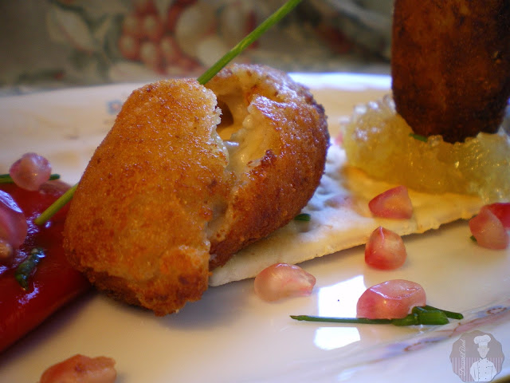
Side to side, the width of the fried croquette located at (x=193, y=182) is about 3 centimetres.
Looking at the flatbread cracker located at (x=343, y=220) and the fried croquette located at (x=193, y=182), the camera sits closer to the fried croquette.
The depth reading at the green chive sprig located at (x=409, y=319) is 11 centimetres.
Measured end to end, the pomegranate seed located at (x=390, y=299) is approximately 1 centimetre.
